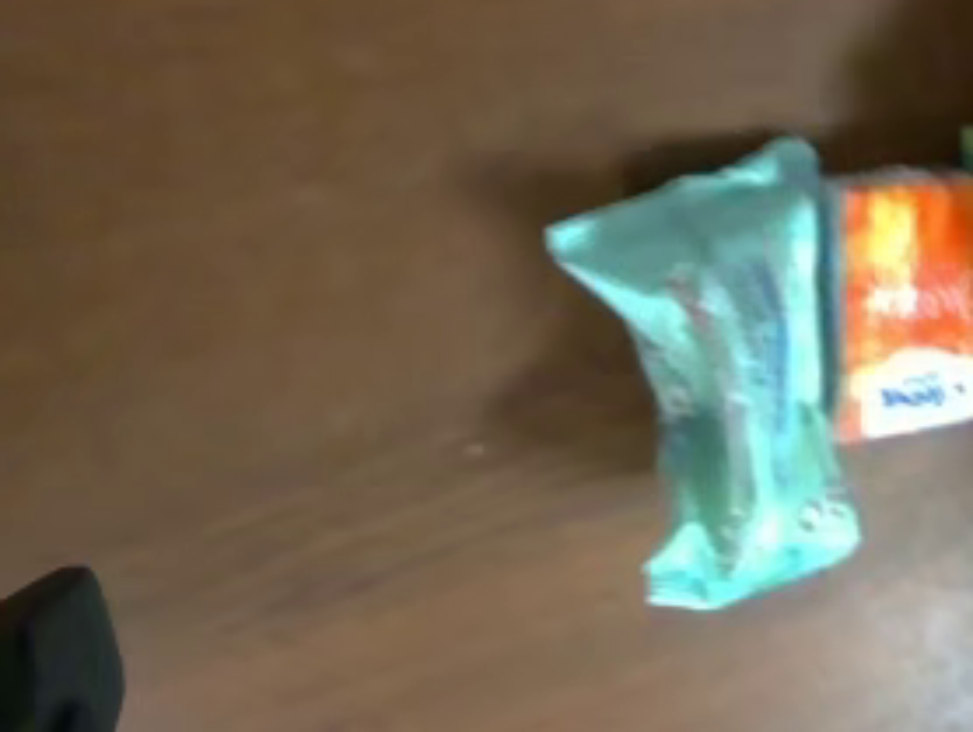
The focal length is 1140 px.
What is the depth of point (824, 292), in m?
0.322
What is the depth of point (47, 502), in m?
0.303
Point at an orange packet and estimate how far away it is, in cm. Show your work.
Pixel: (911, 218)
Endpoints: (911, 173), (911, 432)
Apparent size = 432 − 173 = 259 px
Real size ≈ 7.6 cm
Distance from the camera = focal length × real size ÷ apparent size = 1140 × 7.6 ÷ 259 = 33.5 cm
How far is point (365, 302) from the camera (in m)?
0.315
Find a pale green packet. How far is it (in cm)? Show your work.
Pixel: (701, 253)
Endpoints: (676, 181), (789, 579)
Apparent size = √((789 − 676)² + (579 − 181)²) = 414 px
Real size ≈ 11.6 cm
Distance from the camera = focal length × real size ÷ apparent size = 1140 × 11.6 ÷ 414 = 31.9 cm
